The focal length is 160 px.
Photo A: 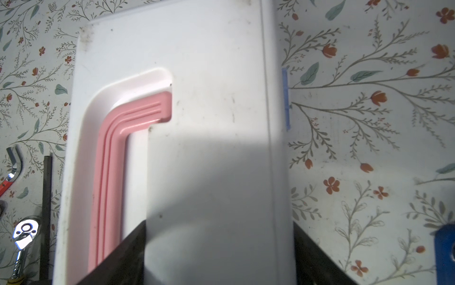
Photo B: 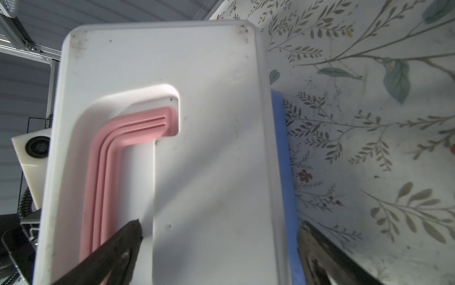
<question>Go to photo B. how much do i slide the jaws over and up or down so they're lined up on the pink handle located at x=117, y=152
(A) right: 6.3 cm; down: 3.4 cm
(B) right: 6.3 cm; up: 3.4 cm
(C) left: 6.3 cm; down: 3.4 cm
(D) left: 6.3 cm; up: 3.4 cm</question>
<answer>D</answer>
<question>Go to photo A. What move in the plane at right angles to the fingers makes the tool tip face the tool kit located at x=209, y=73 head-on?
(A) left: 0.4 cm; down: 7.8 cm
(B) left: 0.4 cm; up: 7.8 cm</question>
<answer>B</answer>
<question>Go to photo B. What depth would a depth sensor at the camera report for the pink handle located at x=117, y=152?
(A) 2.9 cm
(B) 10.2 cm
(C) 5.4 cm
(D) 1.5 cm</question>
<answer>B</answer>
